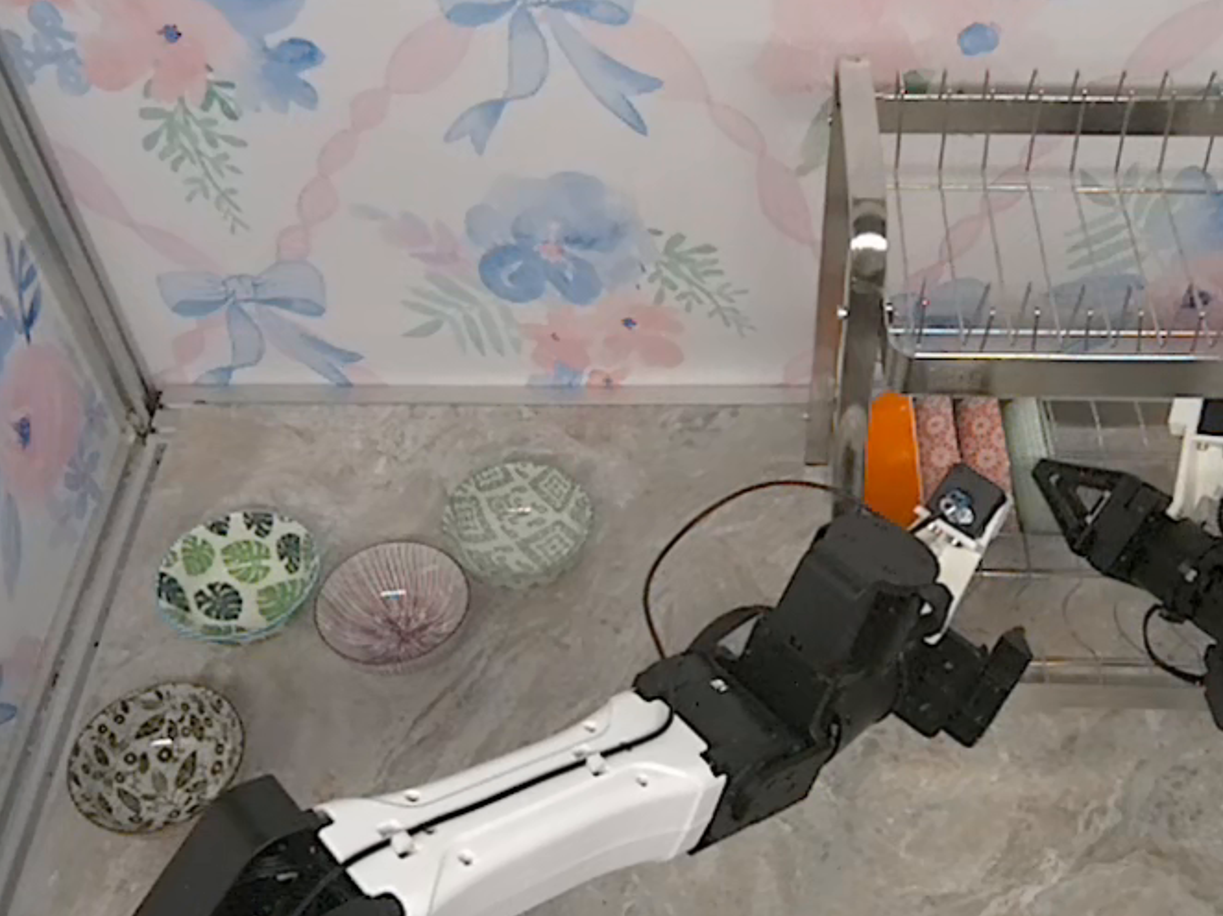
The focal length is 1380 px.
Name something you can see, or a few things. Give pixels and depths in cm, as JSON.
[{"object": "green geometric pattern bowl", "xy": [507, 521], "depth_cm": 111.8}, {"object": "purple glass bowl", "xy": [390, 601], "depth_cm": 106.6}, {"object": "green leaf pattern bowl", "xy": [233, 575], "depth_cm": 108.4}]
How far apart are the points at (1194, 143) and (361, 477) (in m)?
0.764
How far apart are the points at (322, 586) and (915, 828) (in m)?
0.471
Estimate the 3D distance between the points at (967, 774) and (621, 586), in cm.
30.8
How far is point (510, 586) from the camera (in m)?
1.054
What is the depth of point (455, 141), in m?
1.071
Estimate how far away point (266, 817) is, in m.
0.491
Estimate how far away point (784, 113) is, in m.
1.049
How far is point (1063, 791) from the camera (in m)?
0.990
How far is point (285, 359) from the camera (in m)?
1.236
